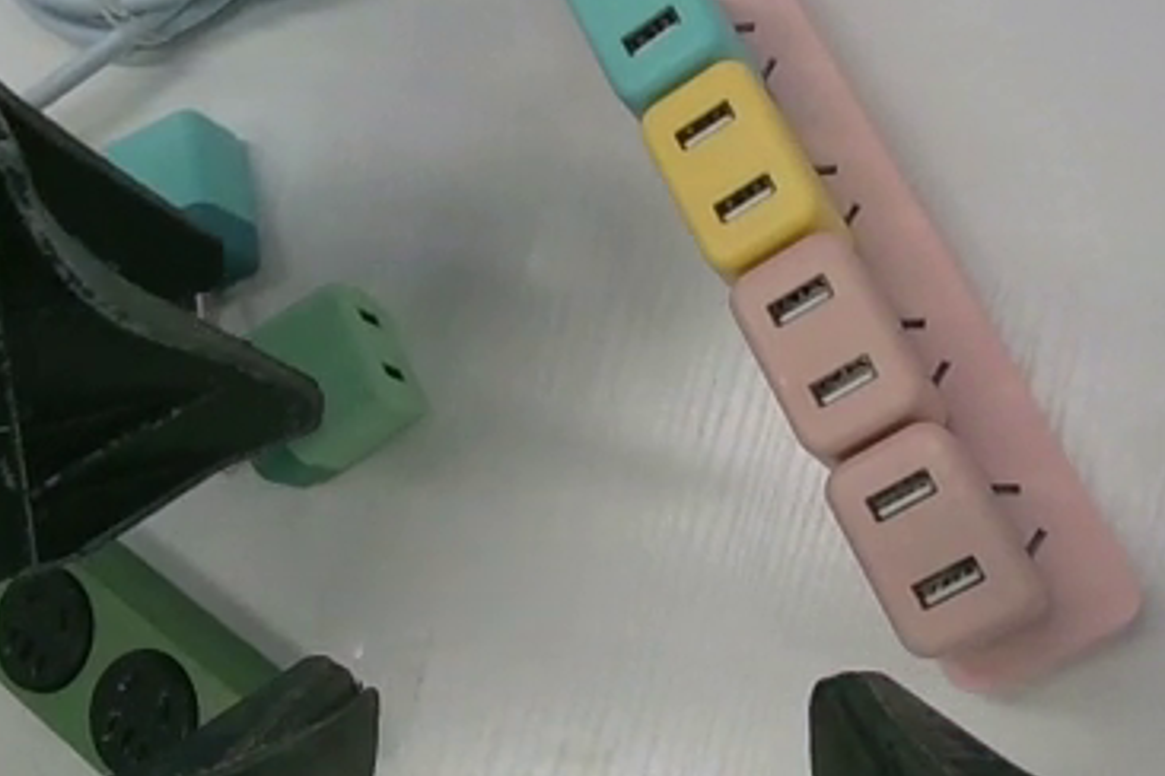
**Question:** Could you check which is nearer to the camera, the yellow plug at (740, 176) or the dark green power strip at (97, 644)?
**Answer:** The yellow plug

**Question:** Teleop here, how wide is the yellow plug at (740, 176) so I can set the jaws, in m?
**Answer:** About 0.025 m

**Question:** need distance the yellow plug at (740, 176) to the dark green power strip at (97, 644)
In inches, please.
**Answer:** About 8.9 in

